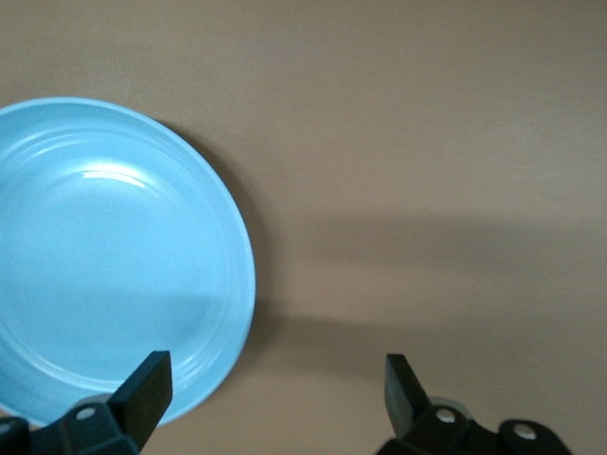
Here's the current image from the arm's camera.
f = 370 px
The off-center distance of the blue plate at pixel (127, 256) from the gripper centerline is 9.8 centimeters to the left.
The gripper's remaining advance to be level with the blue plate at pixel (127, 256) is 6.6 centimeters.
